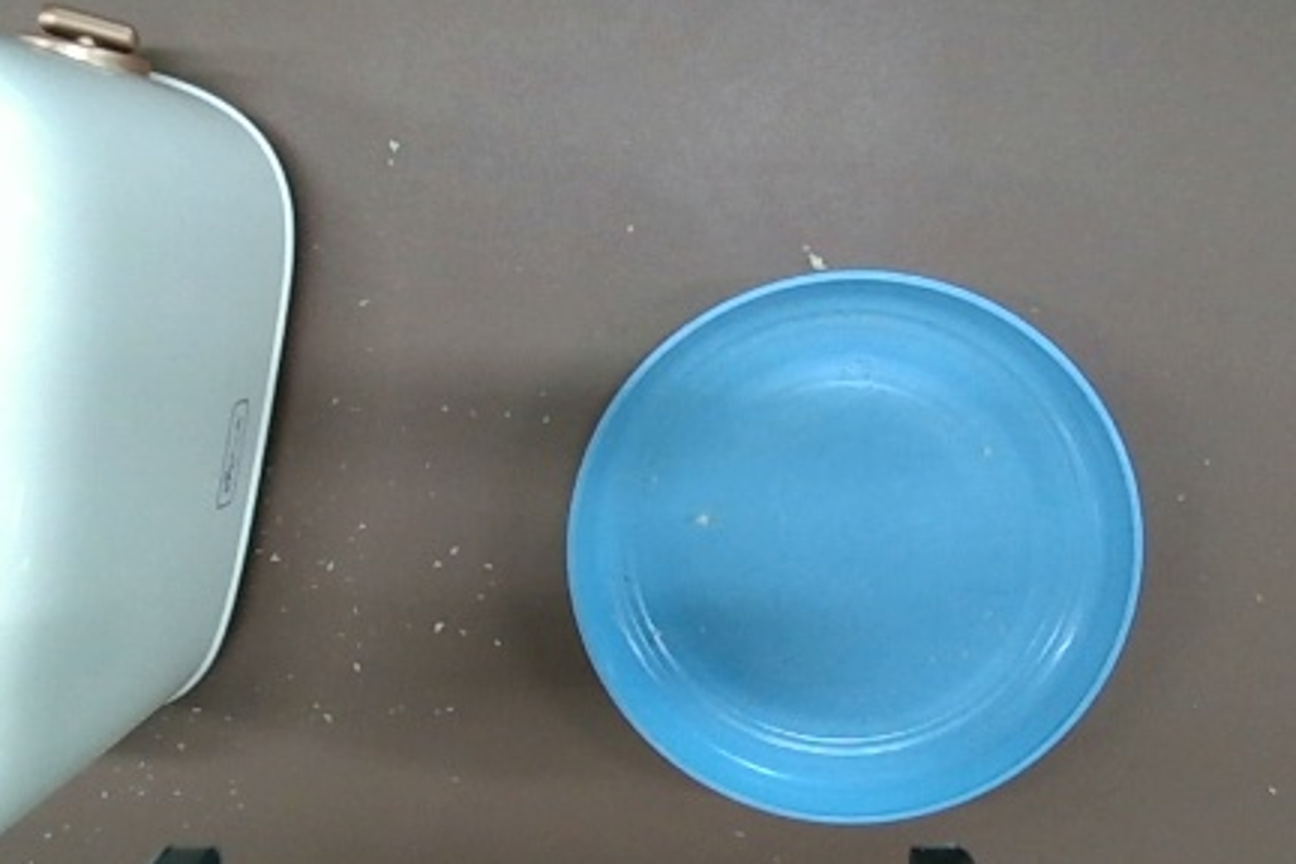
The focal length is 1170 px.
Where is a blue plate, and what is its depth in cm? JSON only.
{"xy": [856, 523], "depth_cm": 42.2}
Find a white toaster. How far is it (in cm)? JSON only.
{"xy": [4, 256], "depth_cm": 26.6}
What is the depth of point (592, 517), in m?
0.412
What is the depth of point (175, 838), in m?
0.461
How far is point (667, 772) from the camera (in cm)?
44.8
